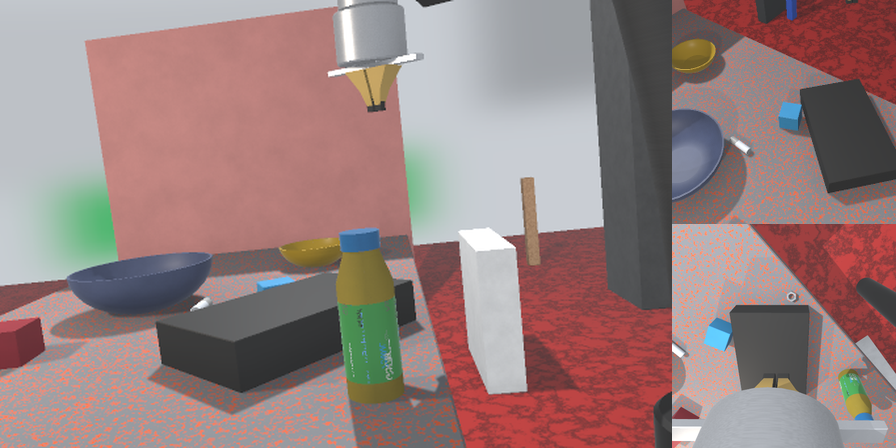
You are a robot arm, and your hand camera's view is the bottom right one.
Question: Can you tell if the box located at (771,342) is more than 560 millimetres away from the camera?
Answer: nope

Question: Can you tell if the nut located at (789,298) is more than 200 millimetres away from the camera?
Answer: yep

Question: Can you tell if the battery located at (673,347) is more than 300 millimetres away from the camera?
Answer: yep

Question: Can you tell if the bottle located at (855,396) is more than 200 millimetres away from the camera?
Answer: yep

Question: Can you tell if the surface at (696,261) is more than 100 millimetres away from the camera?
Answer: yep

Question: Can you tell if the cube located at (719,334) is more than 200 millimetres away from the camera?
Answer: yep

